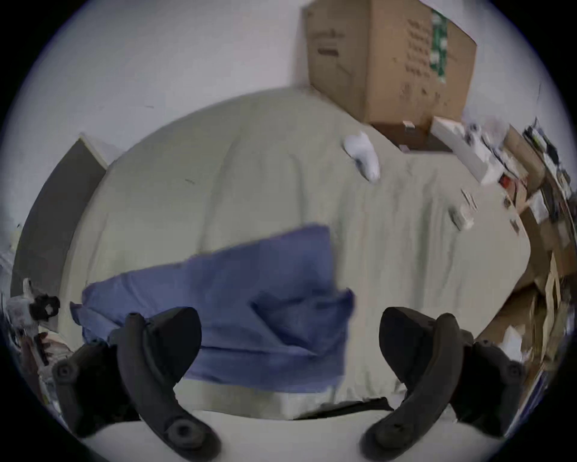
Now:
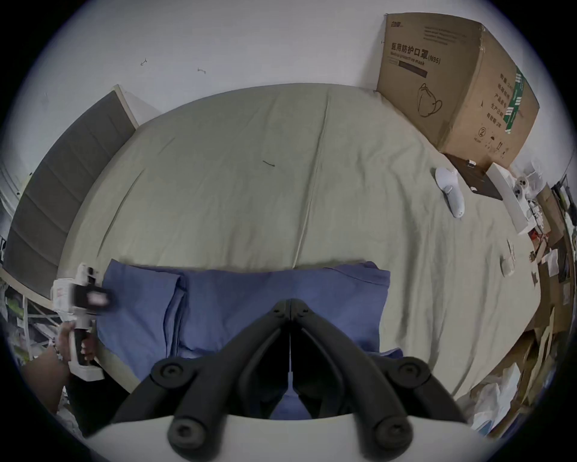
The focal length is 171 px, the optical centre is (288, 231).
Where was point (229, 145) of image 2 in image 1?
[166, 172]
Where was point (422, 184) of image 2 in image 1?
[326, 158]
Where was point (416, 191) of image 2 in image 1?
[317, 167]
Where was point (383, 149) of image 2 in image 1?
[290, 139]
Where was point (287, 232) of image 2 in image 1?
[195, 230]
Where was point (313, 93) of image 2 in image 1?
[241, 104]
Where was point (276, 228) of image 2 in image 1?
[189, 230]
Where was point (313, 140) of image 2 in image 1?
[226, 150]
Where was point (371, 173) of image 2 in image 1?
[270, 164]
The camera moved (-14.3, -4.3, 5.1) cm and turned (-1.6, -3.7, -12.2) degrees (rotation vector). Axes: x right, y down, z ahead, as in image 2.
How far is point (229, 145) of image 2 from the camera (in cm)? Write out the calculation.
In image 1: (166, 172)
Lens distortion: too large to triangulate
Depth by eye ≈ 36.3 cm
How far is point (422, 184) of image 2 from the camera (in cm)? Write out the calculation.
In image 1: (326, 158)
Lens distortion: too large to triangulate
Depth by eye ≈ 27.7 cm
